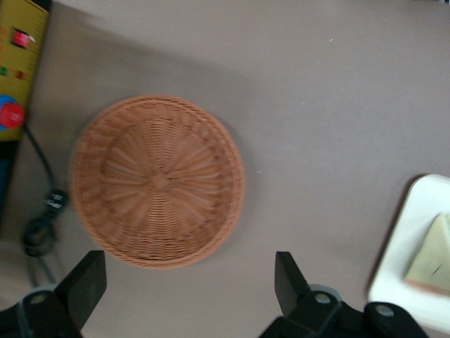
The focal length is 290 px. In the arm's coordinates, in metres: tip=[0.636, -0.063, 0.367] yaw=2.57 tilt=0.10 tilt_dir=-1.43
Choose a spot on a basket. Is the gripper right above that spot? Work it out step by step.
Basket: pixel (158, 173)
Where the gripper would land: (218, 174)
Error right in the picture ≈ -0.108 m
Error up in the picture ≈ 0.002 m
Picture right, in the arm's axes = (cos(yaw), sin(yaw)) = (cos(2.57), sin(2.57)) = (-0.841, 0.541)
Picture up, in the arm's axes = (-sin(yaw), cos(yaw)) = (-0.541, -0.841)
Move = error right × picture right + error up × picture up = -0.108 × (-0.841, 0.541) + 0.002 × (-0.541, -0.841) = (0.090, -0.060) m
Target = tip + move = (0.636, -0.063) + (0.090, -0.060) = (0.726, -0.123) m
Length of the move = √(0.090² + (-0.060)²) = 0.108 m
Lined up (within 0.02 m)? 0.108 ≥ 0.02, so no
